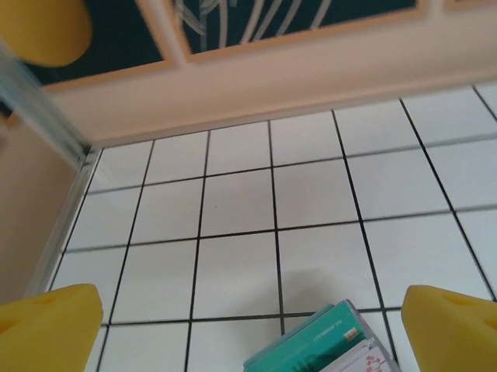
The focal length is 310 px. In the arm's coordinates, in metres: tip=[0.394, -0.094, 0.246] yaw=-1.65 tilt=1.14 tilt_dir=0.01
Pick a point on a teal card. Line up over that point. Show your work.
Teal card: at (314, 347)
Where the gripper would land: below the picture
Offset right in the picture ≈ 0.018 m
Offset up in the picture ≈ 0.017 m
Picture right, in the arm's axes = (cos(yaw), sin(yaw)) = (cos(-1.65), sin(-1.65)) = (-0.079, -0.997)
Picture up, in the arm's axes = (-sin(yaw), cos(yaw)) = (0.997, -0.079)
Move = offset right * picture right + offset up * picture up = 0.018 * (-0.079, -0.997) + 0.017 * (0.997, -0.079) = (0.016, -0.019) m
Target = tip + move = (0.394, -0.094) + (0.016, -0.019) = (0.410, -0.113) m
Distance to move = sqrt(0.016^2 + (-0.019)^2) = 0.025 m
Lined up before the move (within 0.02 m)? 0.025 >= 0.02, so no
